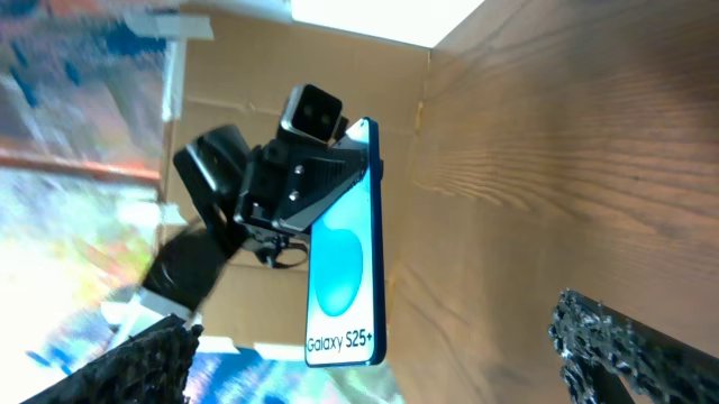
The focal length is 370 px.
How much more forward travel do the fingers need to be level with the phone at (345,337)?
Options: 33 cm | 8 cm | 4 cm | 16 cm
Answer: 8 cm
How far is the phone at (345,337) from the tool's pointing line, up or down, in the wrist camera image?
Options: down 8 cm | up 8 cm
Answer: down 8 cm
